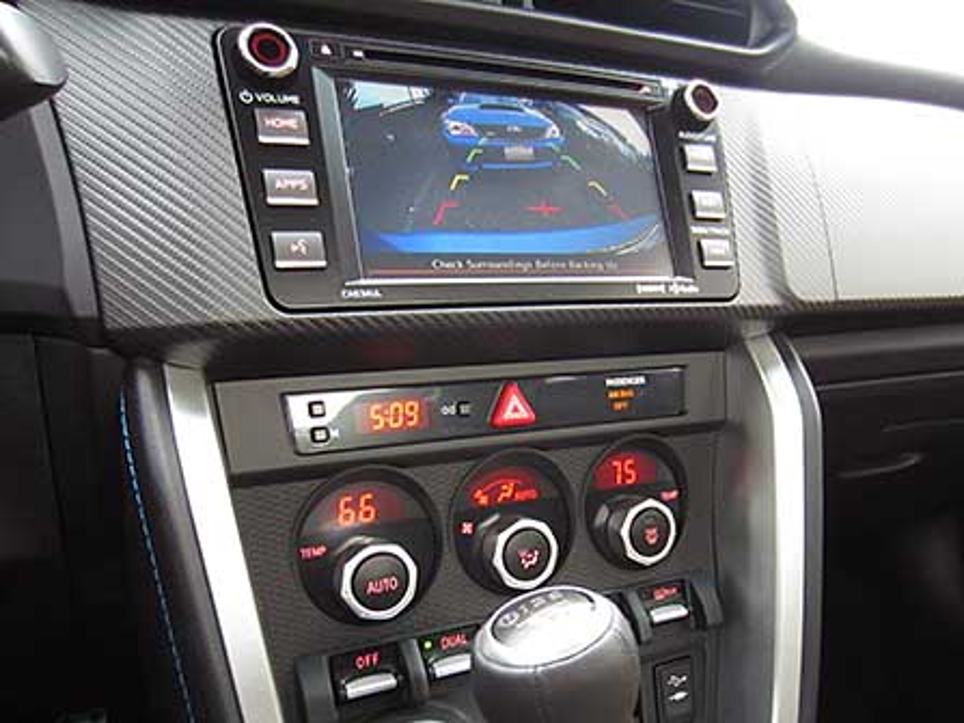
**Let me know the length of the audio system controls at pixel (428, 130). [inches]**
8.0 inches

**Checking: how far is the audio system controls at pixel (428, 130) from my camera right now, in inches?**
19.5 inches

**3 inches: is the temperature dial at pixel (365, 547) wider than that?**
no

